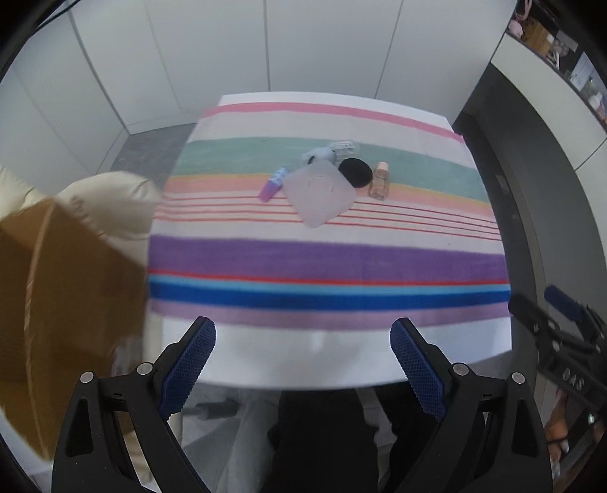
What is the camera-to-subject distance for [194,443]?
1.716 ft

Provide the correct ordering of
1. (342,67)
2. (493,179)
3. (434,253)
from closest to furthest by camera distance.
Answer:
1. (434,253)
2. (342,67)
3. (493,179)

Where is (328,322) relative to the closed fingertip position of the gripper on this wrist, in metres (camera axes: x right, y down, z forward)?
(0.031, 0.044, 0.136)

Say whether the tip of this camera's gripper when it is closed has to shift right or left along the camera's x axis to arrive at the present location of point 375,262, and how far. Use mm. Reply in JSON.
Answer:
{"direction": "right", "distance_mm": 95}

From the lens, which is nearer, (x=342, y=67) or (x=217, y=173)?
(x=217, y=173)

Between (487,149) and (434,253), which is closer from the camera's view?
(434,253)

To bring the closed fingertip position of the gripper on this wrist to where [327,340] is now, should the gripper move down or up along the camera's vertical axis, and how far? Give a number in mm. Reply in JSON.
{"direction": "down", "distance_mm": 65}

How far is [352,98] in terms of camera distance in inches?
16.06

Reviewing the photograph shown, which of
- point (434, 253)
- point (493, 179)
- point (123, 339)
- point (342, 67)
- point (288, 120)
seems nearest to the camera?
point (123, 339)

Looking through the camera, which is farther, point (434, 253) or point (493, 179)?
point (493, 179)

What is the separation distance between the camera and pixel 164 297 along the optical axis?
263mm

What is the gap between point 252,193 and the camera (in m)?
0.317

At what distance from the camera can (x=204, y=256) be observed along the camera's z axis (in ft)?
0.932

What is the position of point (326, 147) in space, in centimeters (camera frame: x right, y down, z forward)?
(3.6, -15.8, 31.8)

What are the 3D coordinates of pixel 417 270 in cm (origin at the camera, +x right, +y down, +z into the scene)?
(15.7, 2.1, 29.1)

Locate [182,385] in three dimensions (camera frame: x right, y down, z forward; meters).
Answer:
(-0.046, 0.050, 0.072)

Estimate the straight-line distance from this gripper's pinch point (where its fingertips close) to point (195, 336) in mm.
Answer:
61

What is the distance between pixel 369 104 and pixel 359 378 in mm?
496

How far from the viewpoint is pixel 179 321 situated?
256 mm

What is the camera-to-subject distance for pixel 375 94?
79.6cm

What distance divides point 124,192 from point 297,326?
1.014 feet

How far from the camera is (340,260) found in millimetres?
291

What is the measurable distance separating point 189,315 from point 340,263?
200 mm

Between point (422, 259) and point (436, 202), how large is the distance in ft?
0.362

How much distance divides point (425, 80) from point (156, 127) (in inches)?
52.87

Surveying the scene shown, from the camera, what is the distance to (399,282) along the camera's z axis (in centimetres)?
28.5

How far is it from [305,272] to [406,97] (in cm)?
97.2
